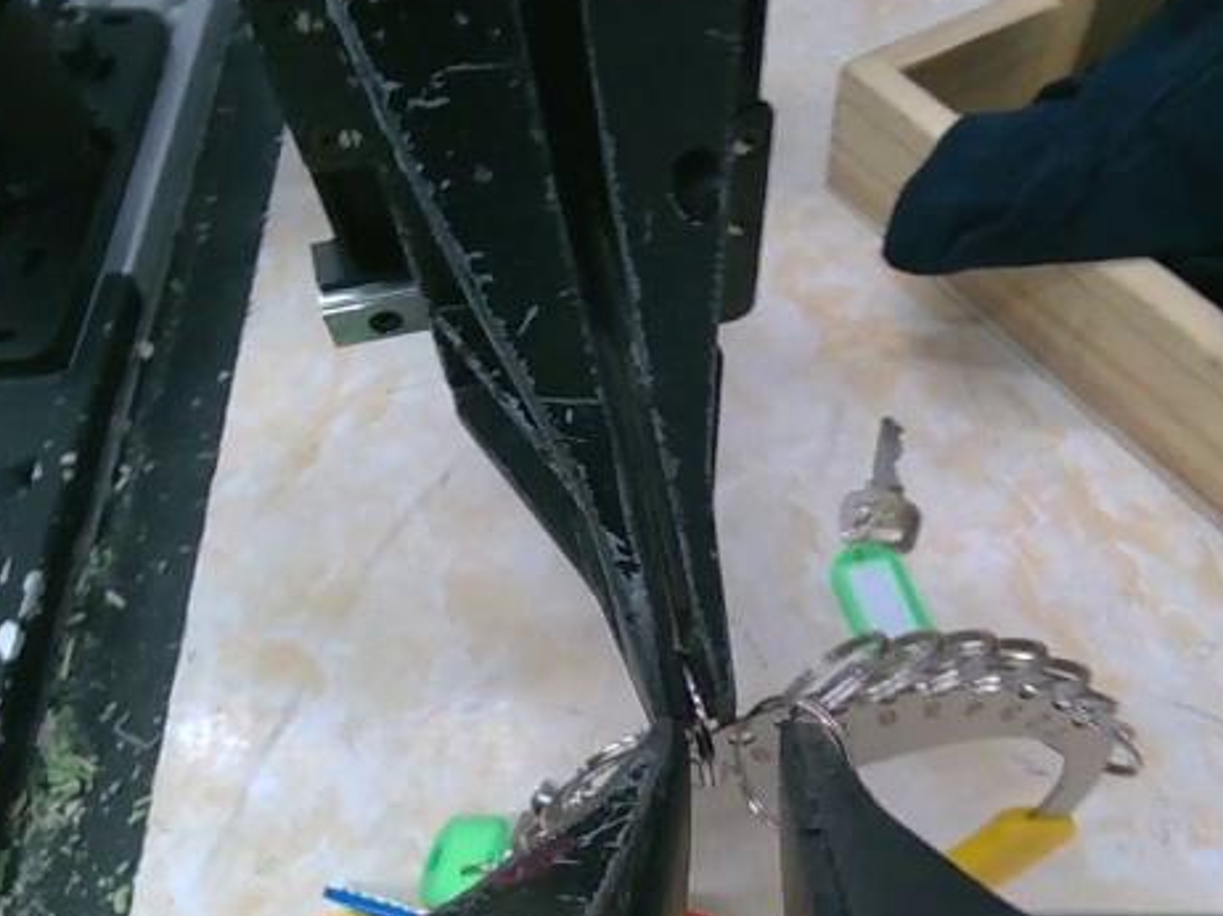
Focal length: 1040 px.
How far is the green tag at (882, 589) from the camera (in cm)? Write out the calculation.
Real size ≈ 2.3 cm
Opposite edges: (839, 607), (911, 578)
Size in pixels = √((911 - 839)² + (607 - 578)²) = 78 px
Depth = focal length × real size / size in pixels = 1040 × 2.3 / 78 = 30.7 cm
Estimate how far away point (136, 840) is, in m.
0.272
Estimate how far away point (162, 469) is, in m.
0.336
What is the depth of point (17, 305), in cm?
33.2
